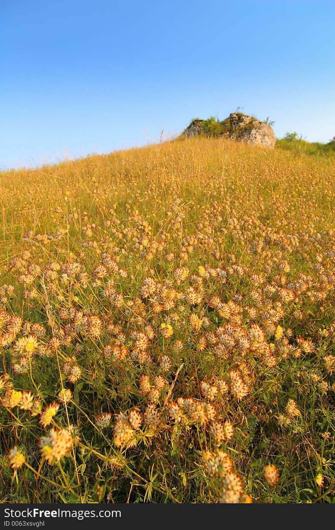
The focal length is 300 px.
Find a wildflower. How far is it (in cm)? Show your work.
Position in the image: (55, 444)
Endpoints: (42, 457), (70, 431)
Apparent span = √((70 − 42)² + (457 − 431)²) = 38 px
Actual span ≈ 3.3 cm
Depth = focal length × actual span ÷ apparent span = 300 × 3.3 ÷ 38 = 26.1 cm
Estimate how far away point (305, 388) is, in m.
0.351
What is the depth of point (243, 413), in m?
0.334
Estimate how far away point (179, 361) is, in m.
0.345
